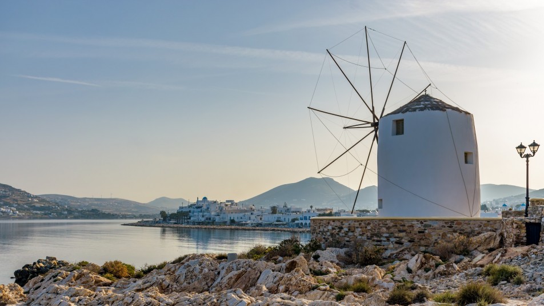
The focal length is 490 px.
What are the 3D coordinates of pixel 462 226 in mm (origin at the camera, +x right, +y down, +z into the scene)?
(5817, 2233, 14961)

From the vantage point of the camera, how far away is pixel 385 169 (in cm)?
1881

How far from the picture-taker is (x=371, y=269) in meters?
12.2

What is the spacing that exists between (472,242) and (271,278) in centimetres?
634

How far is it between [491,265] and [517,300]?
83.7 inches

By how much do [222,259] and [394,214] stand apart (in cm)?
676

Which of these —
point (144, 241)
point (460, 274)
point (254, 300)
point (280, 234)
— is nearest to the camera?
point (254, 300)

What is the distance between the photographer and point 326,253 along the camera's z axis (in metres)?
15.2

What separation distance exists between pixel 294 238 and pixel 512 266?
332 inches

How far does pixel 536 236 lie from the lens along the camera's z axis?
42.4ft

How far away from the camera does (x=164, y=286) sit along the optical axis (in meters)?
12.7

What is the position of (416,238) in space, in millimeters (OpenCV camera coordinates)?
(4448, 2625, 15109)

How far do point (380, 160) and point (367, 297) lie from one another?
9.91 m

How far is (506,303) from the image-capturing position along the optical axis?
28.3 feet

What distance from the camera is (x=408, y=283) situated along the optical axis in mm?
10648

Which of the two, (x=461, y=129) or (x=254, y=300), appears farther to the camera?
(x=461, y=129)

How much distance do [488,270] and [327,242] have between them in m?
6.60

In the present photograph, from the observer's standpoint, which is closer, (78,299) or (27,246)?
(78,299)

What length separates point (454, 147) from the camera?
17.9 metres

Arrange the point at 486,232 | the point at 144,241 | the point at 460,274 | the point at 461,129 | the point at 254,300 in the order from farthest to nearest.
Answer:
the point at 144,241 > the point at 461,129 > the point at 486,232 > the point at 460,274 > the point at 254,300

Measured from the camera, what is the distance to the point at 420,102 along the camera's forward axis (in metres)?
18.9

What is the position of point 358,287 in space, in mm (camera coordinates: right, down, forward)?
(1857, 2913, 10586)

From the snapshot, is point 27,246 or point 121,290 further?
point 27,246
